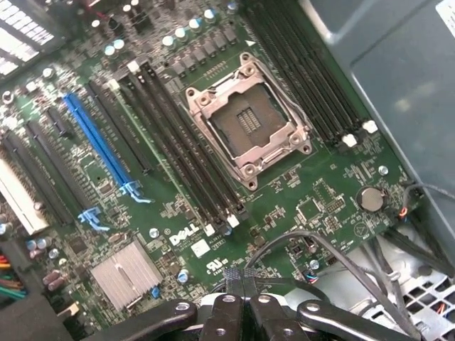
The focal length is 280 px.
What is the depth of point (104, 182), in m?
0.241
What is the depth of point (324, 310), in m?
0.099
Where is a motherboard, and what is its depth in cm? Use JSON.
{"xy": [195, 131], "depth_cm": 23.9}
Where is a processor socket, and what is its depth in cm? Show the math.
Location: (253, 126)
Endpoints: (222, 79), (278, 160)
Size in pixels = √((278 − 222)² + (160 − 79)²) = 98 px
Real size ≈ 8.3 cm
Depth = focal length × real size ÷ size in pixels = 280 × 8.3 ÷ 98 = 23.7 cm
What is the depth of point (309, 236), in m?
0.218
